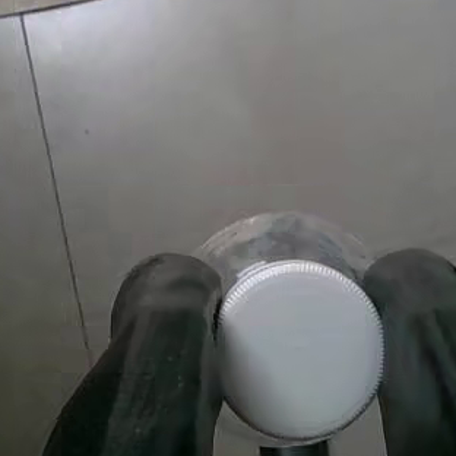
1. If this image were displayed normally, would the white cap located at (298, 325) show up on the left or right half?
Right
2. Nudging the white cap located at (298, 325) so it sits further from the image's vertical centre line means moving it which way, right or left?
Right
